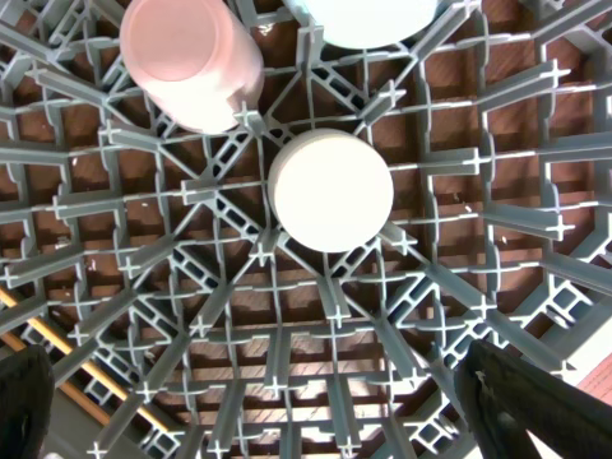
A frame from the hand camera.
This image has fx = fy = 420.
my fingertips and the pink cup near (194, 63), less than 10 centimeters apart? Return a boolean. False
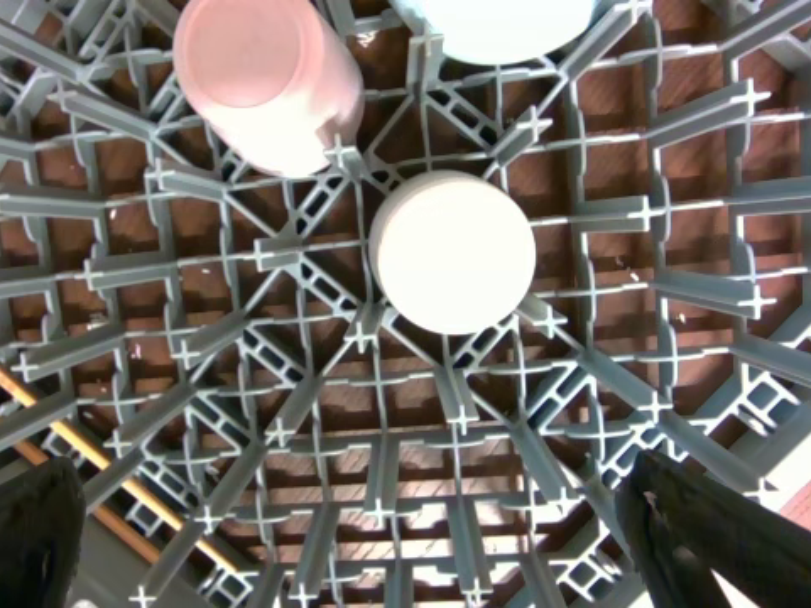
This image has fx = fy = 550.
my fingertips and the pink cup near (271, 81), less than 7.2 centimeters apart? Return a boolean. False
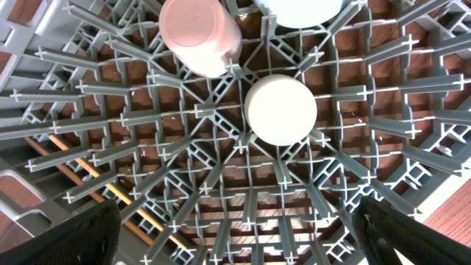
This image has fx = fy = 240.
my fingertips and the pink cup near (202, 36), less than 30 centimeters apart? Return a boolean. True
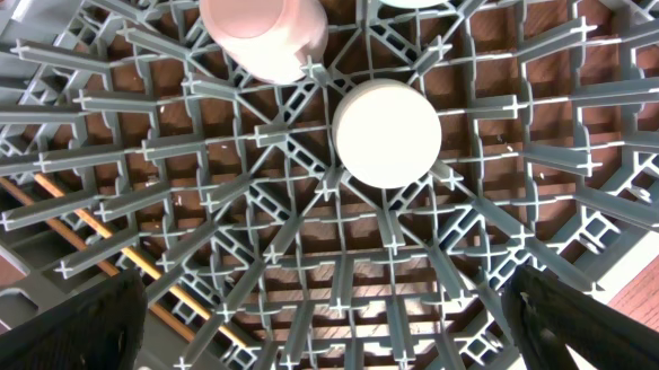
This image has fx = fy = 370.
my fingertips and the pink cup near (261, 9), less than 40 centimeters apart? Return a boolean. True
